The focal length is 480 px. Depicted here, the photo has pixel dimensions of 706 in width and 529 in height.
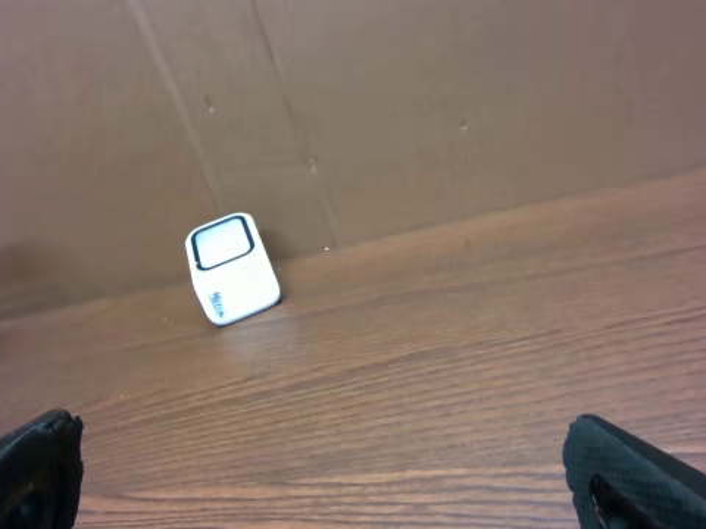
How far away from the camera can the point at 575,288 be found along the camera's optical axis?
41.8cm

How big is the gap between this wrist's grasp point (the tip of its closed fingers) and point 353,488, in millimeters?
235

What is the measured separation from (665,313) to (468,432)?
0.178 metres

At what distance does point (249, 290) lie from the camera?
539 mm

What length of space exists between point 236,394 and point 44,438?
0.360 m

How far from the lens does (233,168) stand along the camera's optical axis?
62.8 centimetres

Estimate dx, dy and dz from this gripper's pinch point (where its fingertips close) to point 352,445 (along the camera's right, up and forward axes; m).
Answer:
(0.003, -0.093, 0.241)

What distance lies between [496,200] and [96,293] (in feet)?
2.088

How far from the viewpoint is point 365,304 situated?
0.499 m

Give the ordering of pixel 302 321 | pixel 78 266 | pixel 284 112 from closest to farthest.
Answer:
pixel 302 321 → pixel 284 112 → pixel 78 266

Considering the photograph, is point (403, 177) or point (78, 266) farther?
point (78, 266)

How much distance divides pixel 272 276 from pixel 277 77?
9.39 inches

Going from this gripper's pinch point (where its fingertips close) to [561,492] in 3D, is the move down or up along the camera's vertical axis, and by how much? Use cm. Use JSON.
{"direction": "down", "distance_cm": 9.0}

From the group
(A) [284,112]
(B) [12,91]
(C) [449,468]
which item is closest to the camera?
(C) [449,468]

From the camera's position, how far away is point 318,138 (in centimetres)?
59.3

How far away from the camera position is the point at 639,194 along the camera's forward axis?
53.4cm

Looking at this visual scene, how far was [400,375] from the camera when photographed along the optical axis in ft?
1.264

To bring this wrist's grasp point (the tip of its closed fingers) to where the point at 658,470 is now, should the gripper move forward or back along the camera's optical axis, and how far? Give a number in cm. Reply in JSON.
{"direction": "back", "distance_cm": 2.4}

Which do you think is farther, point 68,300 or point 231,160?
point 68,300

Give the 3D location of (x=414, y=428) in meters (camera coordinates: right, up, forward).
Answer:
(0.042, -0.114, 0.333)

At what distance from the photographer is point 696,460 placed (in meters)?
0.258

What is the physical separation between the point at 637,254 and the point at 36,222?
80.4 cm

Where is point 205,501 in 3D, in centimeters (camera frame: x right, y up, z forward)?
(-10.3, -16.6, 32.8)

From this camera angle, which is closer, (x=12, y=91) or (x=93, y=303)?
(x=12, y=91)

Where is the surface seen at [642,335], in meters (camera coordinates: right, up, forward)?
(0.207, -0.051, 0.347)

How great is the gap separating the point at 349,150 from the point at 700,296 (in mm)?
389

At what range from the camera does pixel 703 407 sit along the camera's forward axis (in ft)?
0.929
